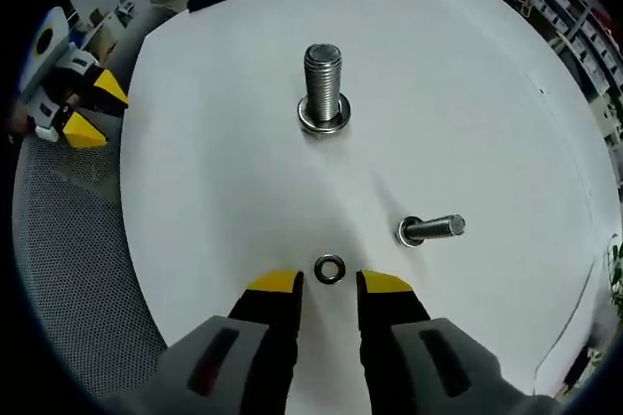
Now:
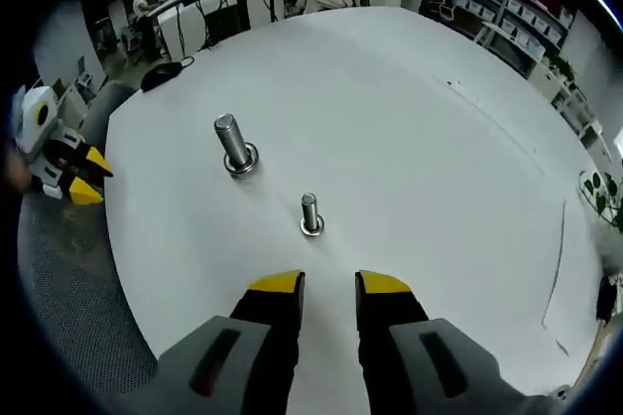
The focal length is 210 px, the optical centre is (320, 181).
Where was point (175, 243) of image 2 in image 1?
[207, 211]
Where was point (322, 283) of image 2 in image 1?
hidden
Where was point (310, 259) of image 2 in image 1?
[390, 269]
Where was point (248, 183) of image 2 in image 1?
[324, 146]
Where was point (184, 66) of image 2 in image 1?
out of view
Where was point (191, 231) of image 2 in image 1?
[233, 200]
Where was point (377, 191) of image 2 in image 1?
[475, 199]
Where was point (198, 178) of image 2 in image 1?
[253, 124]
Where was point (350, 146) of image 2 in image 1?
[456, 132]
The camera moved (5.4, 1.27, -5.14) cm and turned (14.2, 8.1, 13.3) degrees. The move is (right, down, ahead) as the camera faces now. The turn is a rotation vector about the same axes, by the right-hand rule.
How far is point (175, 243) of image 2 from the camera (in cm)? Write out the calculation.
In image 1: (207, 211)
Lens distortion: too large to triangulate
Depth by eye ≈ 16.5 cm
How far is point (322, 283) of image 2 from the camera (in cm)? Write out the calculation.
In image 1: hidden, so can't triangulate
Depth by eye ≈ 15.6 cm
